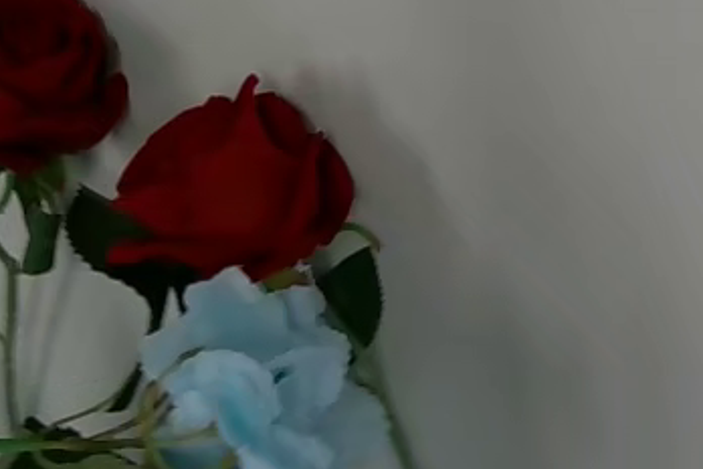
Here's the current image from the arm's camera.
the red rose at (x=259, y=186) width (real):
89 mm
measured depth of the red rose at (x=259, y=186):
277 mm
distance from camera to the bloom at (x=239, y=370):
256 mm
